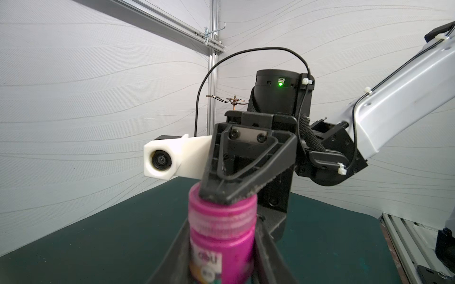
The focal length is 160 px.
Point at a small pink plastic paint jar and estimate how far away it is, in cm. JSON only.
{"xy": [221, 246], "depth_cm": 6.9}
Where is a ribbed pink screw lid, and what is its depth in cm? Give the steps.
Position in the image: (222, 209)
Opposite edges: (188, 206), (256, 220)
Size in the image = sqrt((256 - 188)**2 + (220 - 206)**2) = 69 px
True size ~ 3.3 cm
Depth = focal length * true size / size in the image = 160 * 3.3 / 69 = 7.7 cm
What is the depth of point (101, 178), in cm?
47.5
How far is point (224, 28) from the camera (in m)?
0.76
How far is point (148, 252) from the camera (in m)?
0.36
